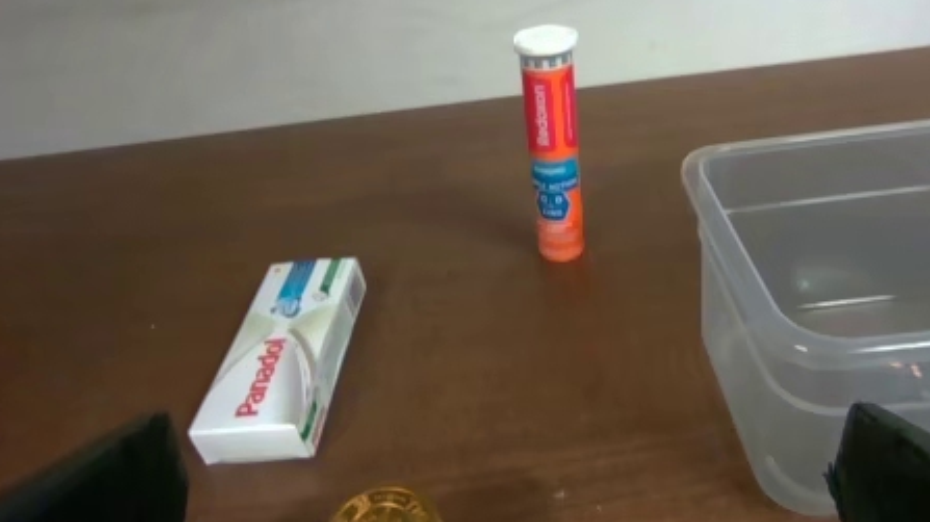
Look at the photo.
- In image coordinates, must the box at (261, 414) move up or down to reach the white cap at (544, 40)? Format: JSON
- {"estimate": "up"}
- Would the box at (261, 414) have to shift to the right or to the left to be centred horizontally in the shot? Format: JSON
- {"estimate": "right"}
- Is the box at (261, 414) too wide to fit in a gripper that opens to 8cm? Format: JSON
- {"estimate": false}
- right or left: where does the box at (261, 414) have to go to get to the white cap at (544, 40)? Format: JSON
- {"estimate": "right"}
